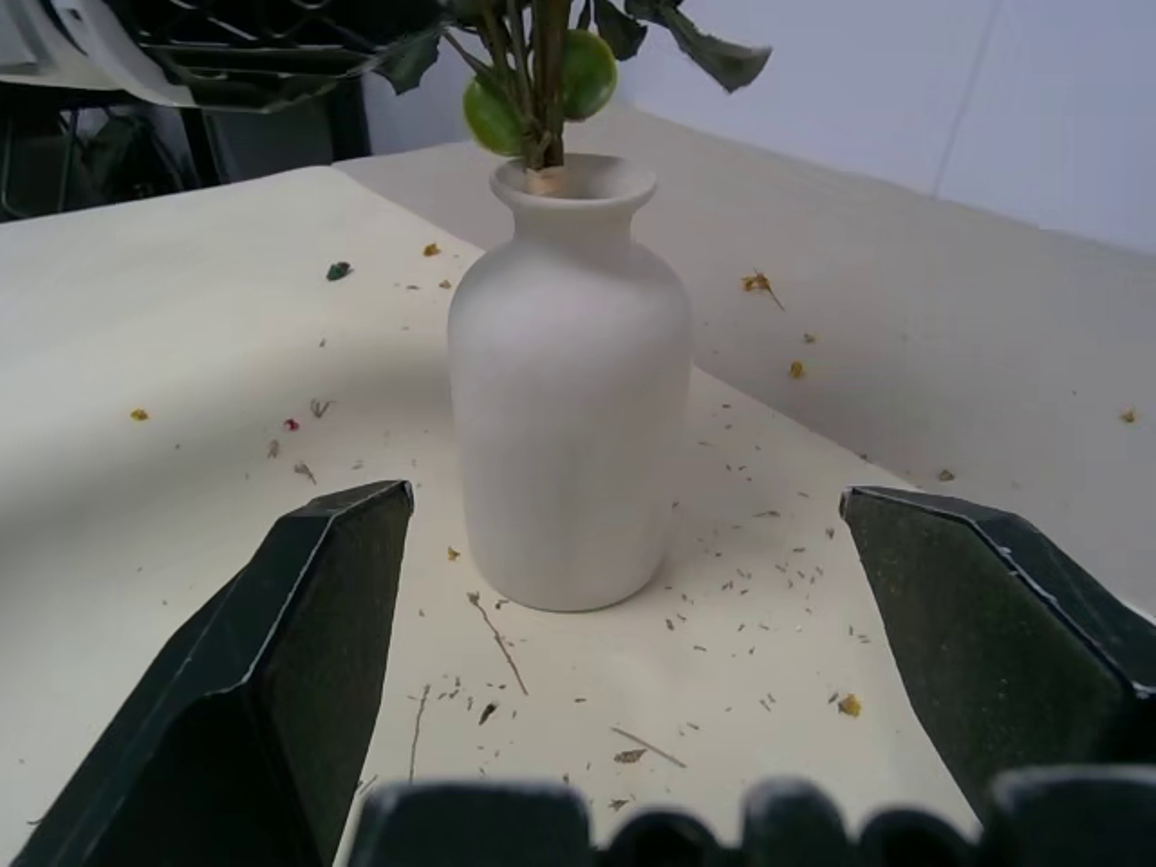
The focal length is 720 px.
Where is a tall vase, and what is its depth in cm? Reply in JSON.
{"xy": [568, 316], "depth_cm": 19.0}
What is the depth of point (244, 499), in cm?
28.8
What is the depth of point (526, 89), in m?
0.188
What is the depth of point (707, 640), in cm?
23.9
